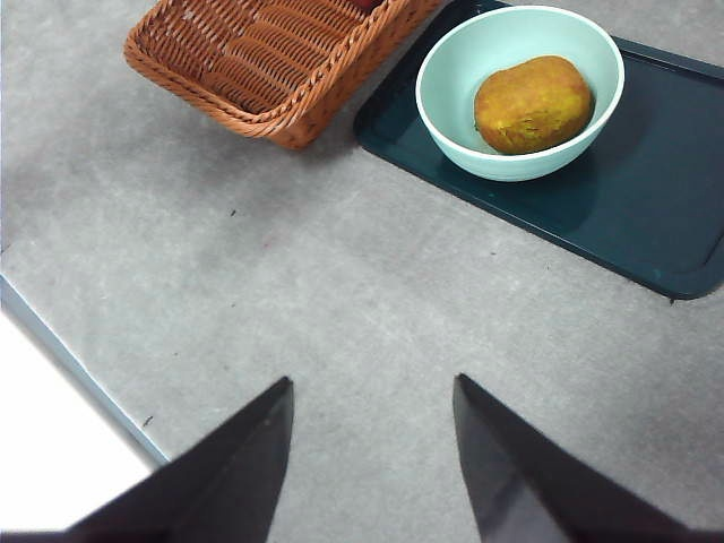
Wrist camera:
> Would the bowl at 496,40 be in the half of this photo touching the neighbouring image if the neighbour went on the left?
no
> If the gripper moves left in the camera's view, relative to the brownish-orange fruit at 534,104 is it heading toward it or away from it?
away from it
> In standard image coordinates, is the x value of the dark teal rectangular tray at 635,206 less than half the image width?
no
